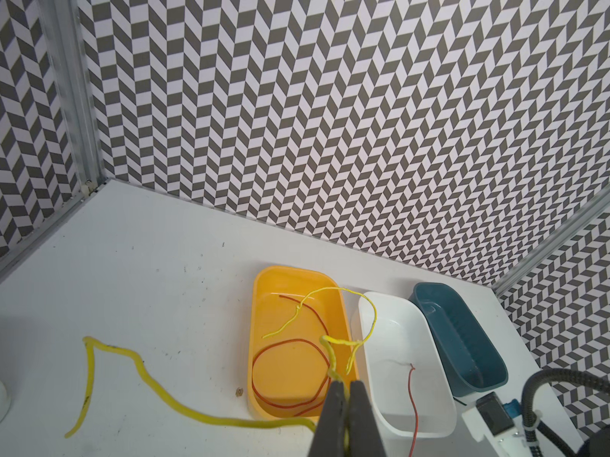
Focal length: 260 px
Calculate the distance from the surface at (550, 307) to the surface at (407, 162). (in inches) 24.9 in
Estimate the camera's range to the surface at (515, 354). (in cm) 61.0 cm
